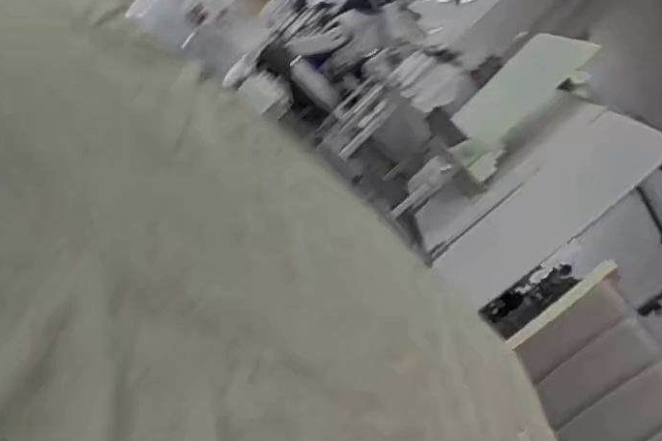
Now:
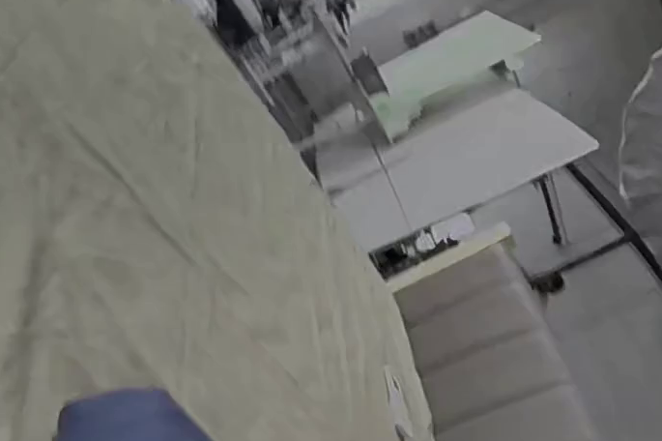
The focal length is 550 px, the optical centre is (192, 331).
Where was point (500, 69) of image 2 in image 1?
[567, 87]
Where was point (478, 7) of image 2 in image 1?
[531, 28]
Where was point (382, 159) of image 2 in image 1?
[478, 206]
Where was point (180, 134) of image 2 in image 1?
[288, 272]
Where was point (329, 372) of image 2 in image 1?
out of view
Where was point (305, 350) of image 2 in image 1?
out of view
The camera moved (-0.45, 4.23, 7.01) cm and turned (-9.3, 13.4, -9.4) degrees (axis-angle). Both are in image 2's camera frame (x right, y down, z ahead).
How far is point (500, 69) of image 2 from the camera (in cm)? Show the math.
Same point in image 1: (567, 87)
Lens distortion: too large to triangulate
Estimated depth: about 369.4 cm
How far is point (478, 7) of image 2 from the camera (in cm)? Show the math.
Same point in image 1: (531, 28)
Lens distortion: too large to triangulate
Estimated depth: about 484.1 cm
